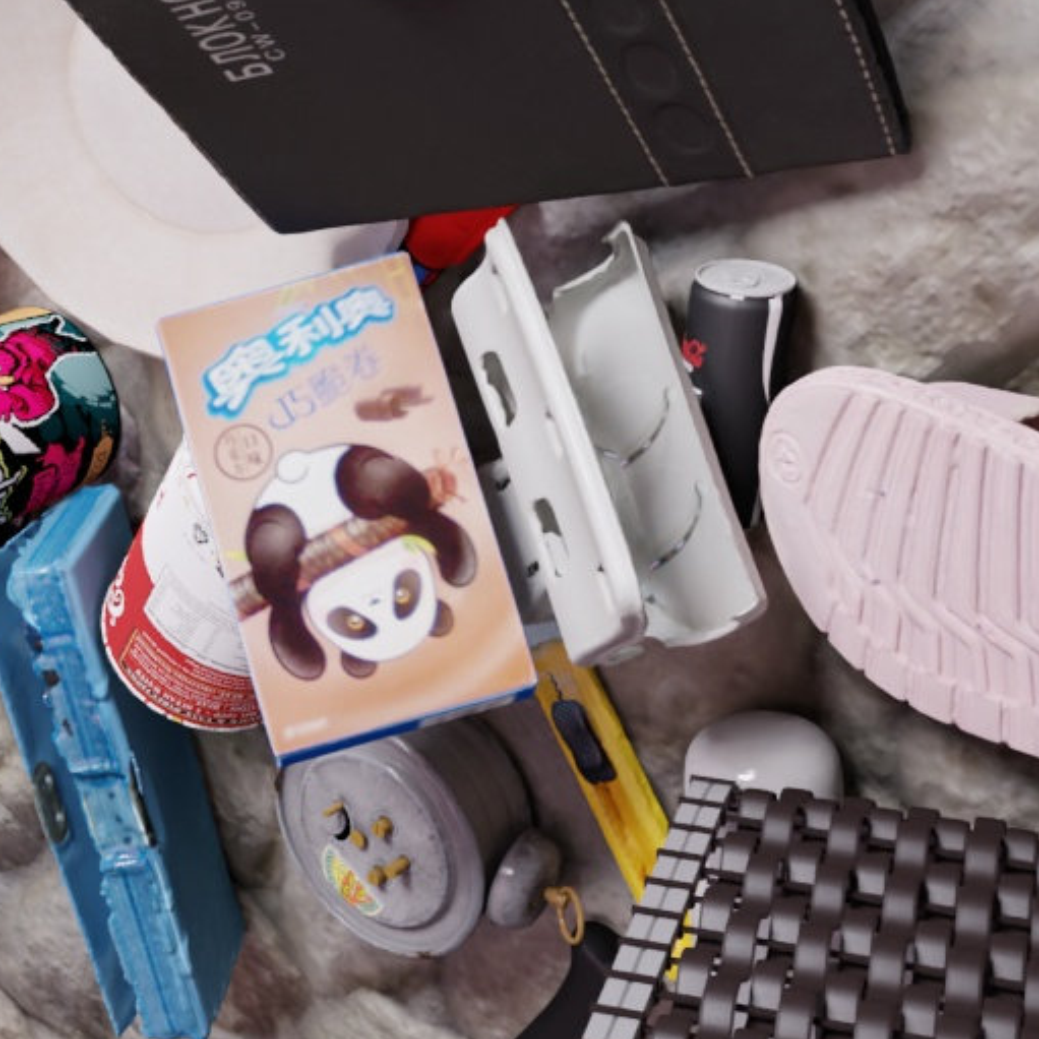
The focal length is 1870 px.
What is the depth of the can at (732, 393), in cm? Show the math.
Edge pixels: (785, 268), (742, 527)
True size ≈ 8.1 cm
Apparent size = sqrt((785 - 742)^2 + (527 - 268)^2) = 263 px
Distance from the camera = focal length * true size / apparent size = 1870 * 8.1 / 263 = 57.6 cm
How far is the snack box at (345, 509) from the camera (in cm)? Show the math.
Edge pixels: (274, 288), (401, 733)
True size ≈ 15.1 cm
Apparent size = sqrt((401 - 274)^2 + (733 - 288)^2) = 463 px
Distance from the camera = focal length * true size / apparent size = 1870 * 15.1 / 463 = 61.0 cm
